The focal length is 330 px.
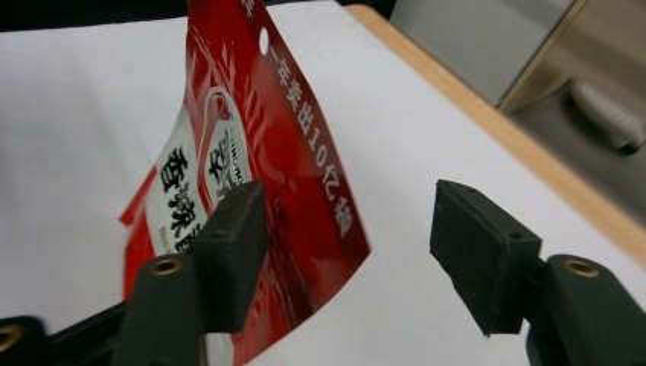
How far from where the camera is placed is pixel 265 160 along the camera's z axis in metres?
0.131

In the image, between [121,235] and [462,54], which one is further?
[462,54]

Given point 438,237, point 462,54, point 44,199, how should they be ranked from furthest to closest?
point 462,54, point 44,199, point 438,237

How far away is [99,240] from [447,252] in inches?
10.39

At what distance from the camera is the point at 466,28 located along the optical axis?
4.577 ft

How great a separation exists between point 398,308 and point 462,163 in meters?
0.195

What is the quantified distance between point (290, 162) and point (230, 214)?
0.042 metres

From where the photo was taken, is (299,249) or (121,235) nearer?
(299,249)

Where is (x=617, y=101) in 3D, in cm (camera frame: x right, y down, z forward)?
(98.9, -27.2, 110.0)

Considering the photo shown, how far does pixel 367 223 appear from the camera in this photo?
30.6 cm

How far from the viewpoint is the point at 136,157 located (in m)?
0.307

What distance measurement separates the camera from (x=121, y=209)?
27.3 cm

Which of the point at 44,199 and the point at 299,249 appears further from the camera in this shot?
the point at 44,199

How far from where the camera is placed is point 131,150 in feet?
1.022

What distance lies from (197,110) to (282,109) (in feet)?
0.245

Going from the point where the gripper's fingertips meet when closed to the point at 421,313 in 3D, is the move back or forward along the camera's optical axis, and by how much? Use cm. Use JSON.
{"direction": "forward", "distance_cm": 15.0}

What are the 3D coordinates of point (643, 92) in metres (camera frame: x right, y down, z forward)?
(1.015, -0.285, 1.041)

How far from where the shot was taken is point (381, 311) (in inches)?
10.16

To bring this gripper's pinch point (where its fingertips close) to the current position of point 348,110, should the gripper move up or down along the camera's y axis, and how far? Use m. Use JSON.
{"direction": "up", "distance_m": 0.094}

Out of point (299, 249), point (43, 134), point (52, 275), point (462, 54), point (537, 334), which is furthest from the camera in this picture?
point (462, 54)

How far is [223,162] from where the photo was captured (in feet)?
0.520

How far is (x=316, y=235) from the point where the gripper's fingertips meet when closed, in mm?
16

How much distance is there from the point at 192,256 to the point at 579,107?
199.4 centimetres

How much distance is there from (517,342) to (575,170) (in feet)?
4.649

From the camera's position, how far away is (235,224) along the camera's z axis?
0.075m

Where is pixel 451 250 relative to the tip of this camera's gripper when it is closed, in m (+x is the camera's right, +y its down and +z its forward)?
(0.027, 0.012, -0.022)

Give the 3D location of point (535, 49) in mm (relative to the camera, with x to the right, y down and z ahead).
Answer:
(795, -496, 1224)
